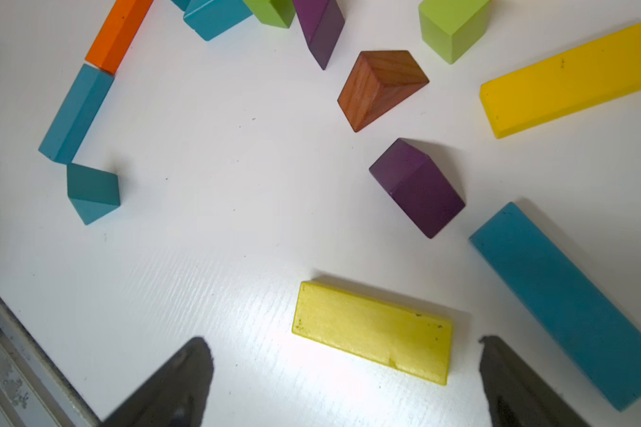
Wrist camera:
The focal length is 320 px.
How long is the pale yellow bar please? Round it. -> 3 inches
Which lies at a shorter distance from the camera: the tabletop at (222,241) or the pale yellow bar? -> the pale yellow bar
